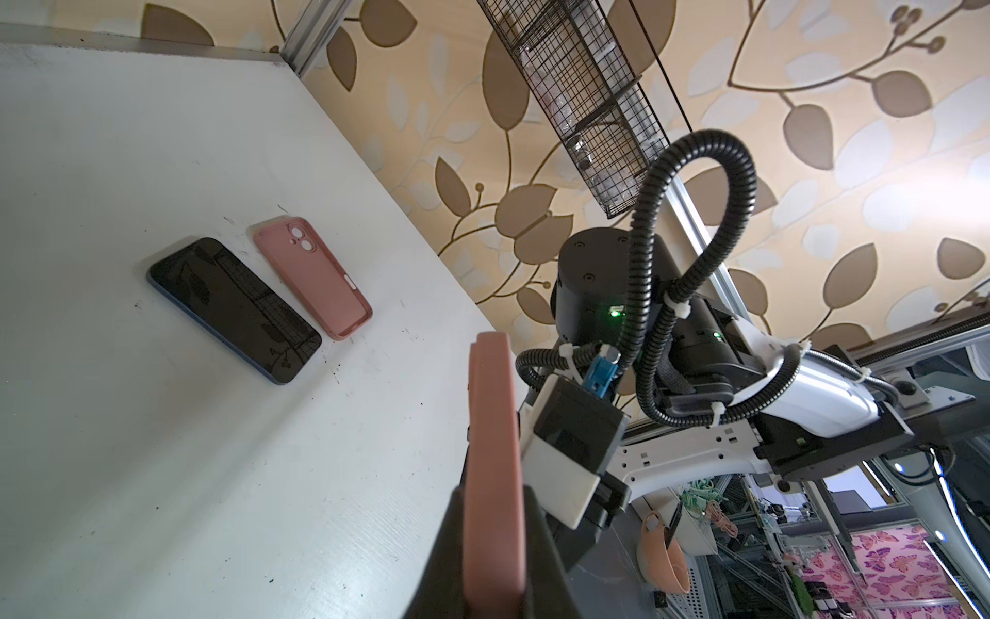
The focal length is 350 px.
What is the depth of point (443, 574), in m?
0.064
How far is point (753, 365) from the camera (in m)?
0.249
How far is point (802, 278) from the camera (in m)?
0.612
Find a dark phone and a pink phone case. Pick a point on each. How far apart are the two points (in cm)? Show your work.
Dark phone: at (201, 276), depth ≈ 32.4 cm
Pink phone case: at (290, 243), depth ≈ 42.1 cm
Gap in the image plane ≈ 5.3 cm
Depth gap = 42.1 − 32.4 = 9.7 cm
Straight-line distance = √(gap in the image plane² + depth gap²) = √(5.3² + 9.7²) = 11.1 cm
